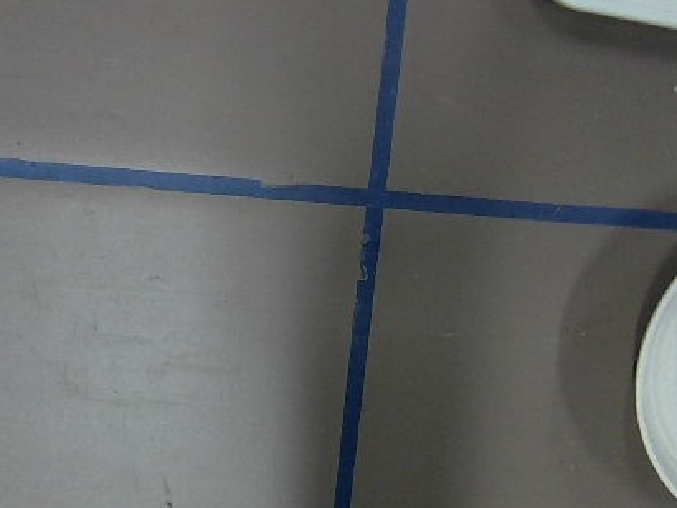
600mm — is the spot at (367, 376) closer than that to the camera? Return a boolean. true
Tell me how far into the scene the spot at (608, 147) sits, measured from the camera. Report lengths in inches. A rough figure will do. 17in
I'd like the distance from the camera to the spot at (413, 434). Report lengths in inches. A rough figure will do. 18in
